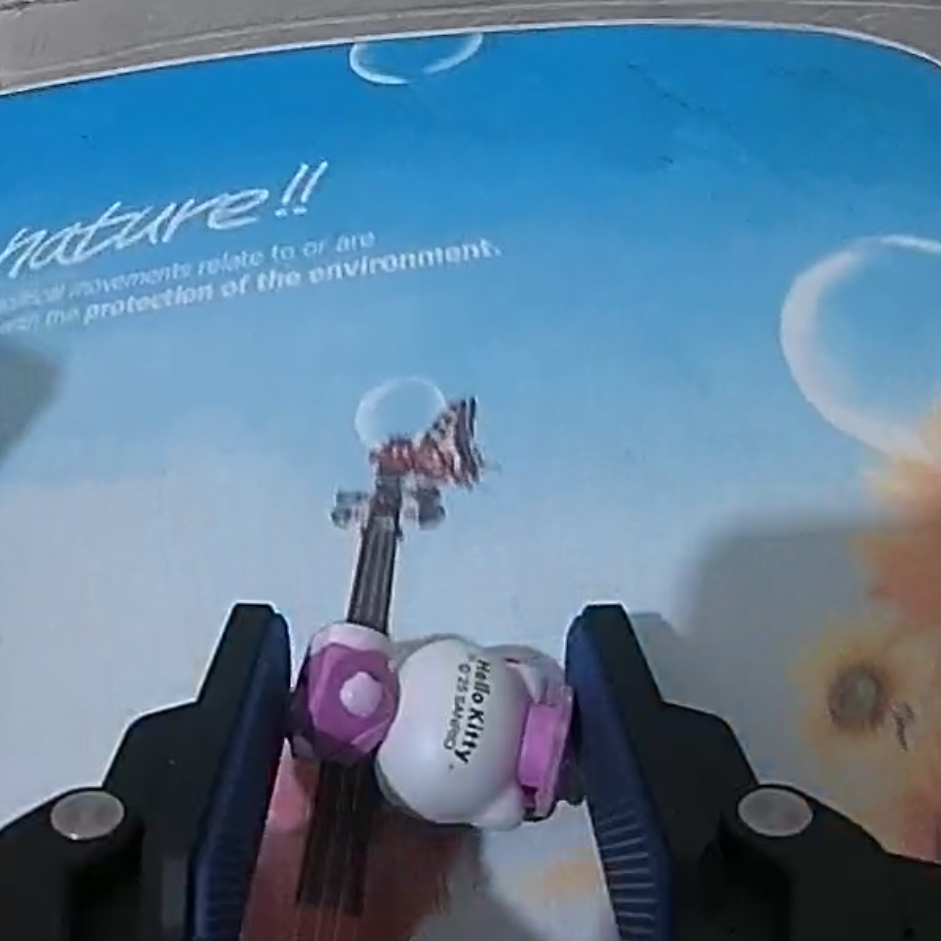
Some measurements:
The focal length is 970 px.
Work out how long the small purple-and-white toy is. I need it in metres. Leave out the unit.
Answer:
0.031
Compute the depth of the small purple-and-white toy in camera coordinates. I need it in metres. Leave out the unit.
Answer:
0.102
